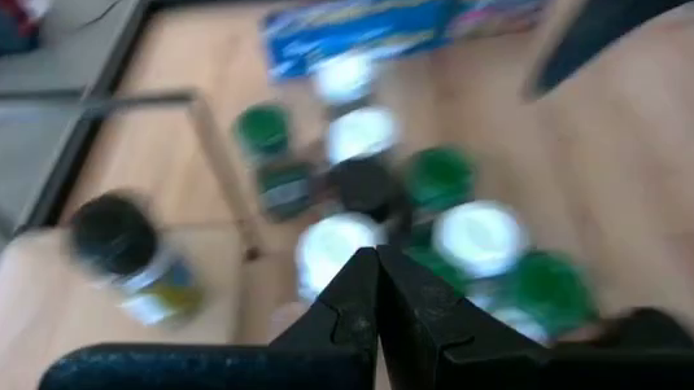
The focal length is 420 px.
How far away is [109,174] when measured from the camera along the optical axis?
429mm

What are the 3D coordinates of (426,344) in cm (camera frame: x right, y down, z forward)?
(1.2, 2.3, 6.6)

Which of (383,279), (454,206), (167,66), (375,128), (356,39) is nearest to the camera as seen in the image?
(383,279)

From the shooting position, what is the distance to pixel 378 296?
3.40 inches

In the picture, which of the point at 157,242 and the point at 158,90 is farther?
the point at 158,90

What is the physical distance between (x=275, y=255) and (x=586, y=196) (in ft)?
0.935

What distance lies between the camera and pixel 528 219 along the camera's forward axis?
375mm

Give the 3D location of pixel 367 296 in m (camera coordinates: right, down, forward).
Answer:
(0.004, 0.018, 0.075)

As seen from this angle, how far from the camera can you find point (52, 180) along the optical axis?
403 millimetres

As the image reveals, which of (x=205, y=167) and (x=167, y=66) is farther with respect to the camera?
(x=167, y=66)

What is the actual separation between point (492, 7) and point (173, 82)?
1.291 ft

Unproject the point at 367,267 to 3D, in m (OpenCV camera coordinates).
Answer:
(0.004, 0.015, 0.089)

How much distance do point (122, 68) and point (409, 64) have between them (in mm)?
363

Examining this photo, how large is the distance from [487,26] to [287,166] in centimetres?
33.7

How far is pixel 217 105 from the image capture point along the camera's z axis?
1.576 feet

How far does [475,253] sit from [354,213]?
0.244 ft

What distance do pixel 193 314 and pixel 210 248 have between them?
5.2cm

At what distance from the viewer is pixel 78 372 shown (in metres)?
0.034

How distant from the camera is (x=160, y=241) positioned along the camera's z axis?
229mm

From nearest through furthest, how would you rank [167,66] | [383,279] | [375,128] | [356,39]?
[383,279] → [375,128] → [356,39] → [167,66]

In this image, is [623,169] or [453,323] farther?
[623,169]

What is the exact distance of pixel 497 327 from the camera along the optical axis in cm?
6.4

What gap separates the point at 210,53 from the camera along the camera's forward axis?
0.539 m
